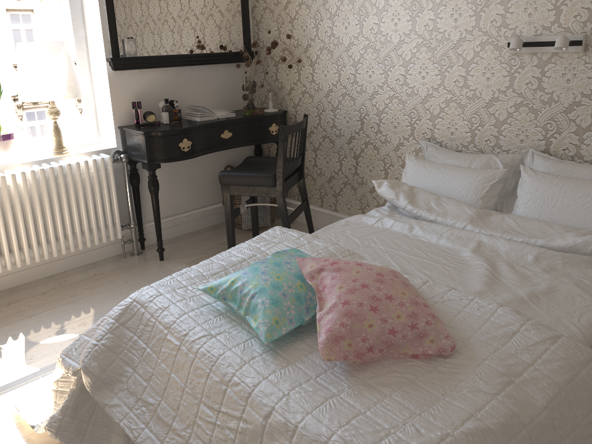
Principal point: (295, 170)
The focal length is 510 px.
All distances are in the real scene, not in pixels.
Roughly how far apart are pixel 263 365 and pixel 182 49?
2.58 metres

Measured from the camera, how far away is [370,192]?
10.5 feet

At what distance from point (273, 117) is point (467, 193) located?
1.56m

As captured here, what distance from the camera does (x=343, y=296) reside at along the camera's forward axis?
131cm

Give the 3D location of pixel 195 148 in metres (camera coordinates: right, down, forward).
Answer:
(-0.61, -0.14, 3.10)

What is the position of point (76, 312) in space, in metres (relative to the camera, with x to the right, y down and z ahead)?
(-1.11, 0.72, 2.59)

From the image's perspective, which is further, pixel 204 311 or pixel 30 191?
pixel 30 191

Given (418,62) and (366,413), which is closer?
(366,413)

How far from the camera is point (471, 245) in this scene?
76.1 inches

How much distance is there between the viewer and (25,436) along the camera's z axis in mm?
1758

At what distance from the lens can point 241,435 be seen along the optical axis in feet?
3.89

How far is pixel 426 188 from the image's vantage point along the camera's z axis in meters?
2.46

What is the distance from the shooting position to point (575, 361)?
1.22 m

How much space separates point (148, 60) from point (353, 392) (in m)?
2.60

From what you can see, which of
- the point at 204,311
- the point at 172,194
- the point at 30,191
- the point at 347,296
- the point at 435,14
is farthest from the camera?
the point at 172,194

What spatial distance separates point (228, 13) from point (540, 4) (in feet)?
6.85

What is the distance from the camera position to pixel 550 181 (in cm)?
208

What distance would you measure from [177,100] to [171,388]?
2330 millimetres

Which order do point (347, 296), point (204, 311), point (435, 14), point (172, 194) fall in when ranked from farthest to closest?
point (172, 194)
point (435, 14)
point (204, 311)
point (347, 296)

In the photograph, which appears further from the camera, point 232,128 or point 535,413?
point 232,128

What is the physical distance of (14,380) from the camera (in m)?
2.07

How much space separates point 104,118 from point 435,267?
234cm

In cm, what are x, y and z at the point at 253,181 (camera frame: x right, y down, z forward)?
(-24, 6, 284)
